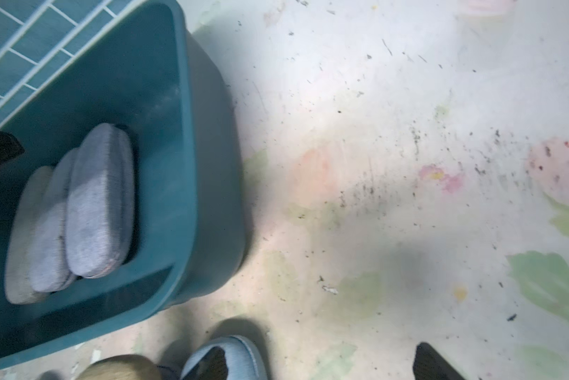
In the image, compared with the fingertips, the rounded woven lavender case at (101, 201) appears higher.
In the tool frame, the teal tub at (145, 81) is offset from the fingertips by 19cm left, 10cm up and 23cm forward.
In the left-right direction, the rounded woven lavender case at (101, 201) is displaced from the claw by 21cm left.
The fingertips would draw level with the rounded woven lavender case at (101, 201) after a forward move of 15cm.
